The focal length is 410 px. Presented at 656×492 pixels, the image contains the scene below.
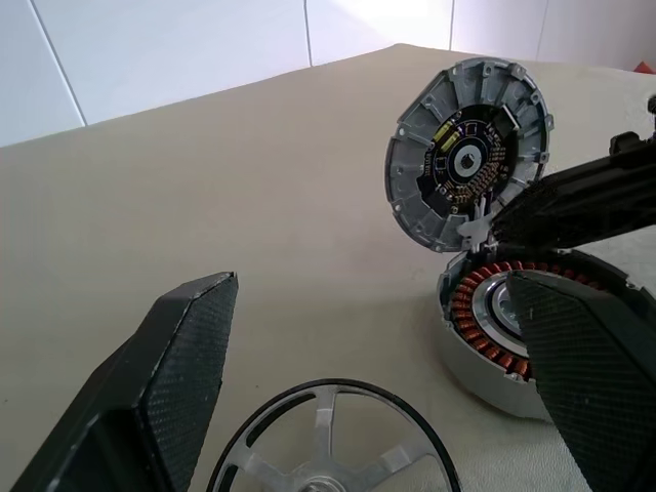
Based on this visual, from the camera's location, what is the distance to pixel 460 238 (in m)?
0.20

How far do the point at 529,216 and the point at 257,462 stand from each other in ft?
0.45

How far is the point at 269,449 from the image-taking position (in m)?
0.15

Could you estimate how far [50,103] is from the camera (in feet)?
1.60

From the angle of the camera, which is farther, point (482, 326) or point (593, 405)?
point (482, 326)

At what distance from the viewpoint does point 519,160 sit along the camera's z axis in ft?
0.61

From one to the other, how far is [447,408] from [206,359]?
0.12 m

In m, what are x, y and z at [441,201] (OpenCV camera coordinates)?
(0.051, -0.022, 0.190)

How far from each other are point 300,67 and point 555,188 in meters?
0.66

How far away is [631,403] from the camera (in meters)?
0.06

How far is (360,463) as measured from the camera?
14.3 cm

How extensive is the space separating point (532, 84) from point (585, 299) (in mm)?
129

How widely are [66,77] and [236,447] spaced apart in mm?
538

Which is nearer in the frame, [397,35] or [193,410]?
[193,410]

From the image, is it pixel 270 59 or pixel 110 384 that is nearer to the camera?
pixel 110 384

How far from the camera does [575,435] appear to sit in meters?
0.08

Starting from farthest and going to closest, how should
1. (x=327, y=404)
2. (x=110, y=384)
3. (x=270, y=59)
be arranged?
(x=270, y=59), (x=327, y=404), (x=110, y=384)

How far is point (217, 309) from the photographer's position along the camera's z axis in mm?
87

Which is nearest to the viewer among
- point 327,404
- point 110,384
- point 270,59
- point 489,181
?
point 110,384

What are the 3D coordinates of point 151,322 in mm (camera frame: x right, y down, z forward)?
(-32, 13, 70)

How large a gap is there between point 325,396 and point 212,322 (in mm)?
74

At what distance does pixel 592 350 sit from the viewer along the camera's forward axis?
70mm

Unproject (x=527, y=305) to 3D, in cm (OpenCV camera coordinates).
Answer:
(4.6, 1.4, 9.6)
